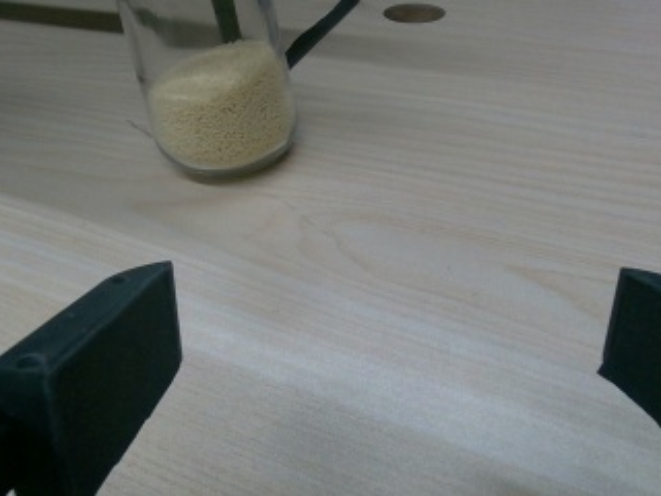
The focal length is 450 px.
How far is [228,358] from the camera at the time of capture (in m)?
0.185

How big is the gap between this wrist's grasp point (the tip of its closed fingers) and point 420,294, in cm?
9.5

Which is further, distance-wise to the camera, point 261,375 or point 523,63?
point 523,63

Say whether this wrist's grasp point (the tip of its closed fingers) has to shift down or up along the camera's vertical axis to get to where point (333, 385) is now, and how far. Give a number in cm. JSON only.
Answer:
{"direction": "down", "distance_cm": 4.6}

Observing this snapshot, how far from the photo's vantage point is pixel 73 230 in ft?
0.810

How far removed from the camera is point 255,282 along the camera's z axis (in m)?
0.213

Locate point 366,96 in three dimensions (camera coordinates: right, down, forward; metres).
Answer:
(0.027, -0.114, 0.337)

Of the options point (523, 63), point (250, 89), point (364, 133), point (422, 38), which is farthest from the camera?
point (422, 38)

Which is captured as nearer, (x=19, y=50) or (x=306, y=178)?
(x=306, y=178)

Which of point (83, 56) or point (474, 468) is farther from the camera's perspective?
point (83, 56)

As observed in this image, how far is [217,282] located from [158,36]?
12.6cm

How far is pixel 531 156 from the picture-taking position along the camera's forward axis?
27.0 centimetres

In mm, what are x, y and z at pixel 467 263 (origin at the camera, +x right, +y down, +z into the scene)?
(66, 7, 214)

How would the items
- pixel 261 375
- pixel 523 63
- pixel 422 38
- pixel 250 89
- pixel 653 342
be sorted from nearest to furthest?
pixel 653 342 < pixel 261 375 < pixel 250 89 < pixel 523 63 < pixel 422 38

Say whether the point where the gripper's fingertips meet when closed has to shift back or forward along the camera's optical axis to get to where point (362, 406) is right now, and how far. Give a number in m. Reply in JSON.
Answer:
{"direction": "forward", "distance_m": 0.055}

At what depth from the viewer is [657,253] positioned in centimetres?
20.9

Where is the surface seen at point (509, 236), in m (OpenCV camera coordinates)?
(0.091, -0.006, 0.224)

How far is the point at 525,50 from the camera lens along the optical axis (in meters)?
0.378

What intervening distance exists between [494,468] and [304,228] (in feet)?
0.462

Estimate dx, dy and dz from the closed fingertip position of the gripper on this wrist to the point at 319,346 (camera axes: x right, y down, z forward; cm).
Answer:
(-1.8, 3.4, 7.4)

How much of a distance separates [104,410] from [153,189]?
22.2 centimetres

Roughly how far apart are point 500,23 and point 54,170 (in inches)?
15.83

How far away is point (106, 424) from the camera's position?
0.224 ft

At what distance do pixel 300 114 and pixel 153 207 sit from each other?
126 millimetres

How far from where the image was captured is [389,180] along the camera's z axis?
0.262m

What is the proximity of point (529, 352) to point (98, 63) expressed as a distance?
42.2cm

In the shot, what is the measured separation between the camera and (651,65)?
1.123 ft
